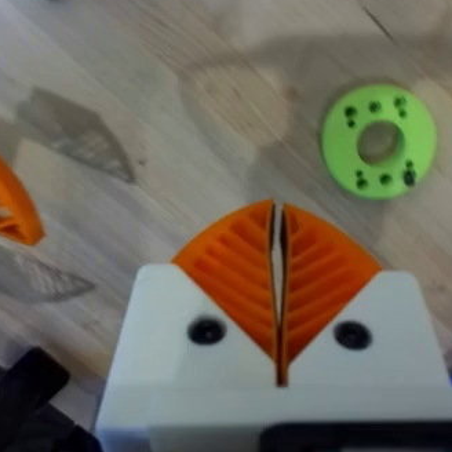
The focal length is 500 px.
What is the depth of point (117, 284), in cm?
45.2
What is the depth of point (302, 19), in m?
0.391
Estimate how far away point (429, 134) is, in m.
0.394
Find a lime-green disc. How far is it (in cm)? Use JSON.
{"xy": [378, 179], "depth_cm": 40.4}
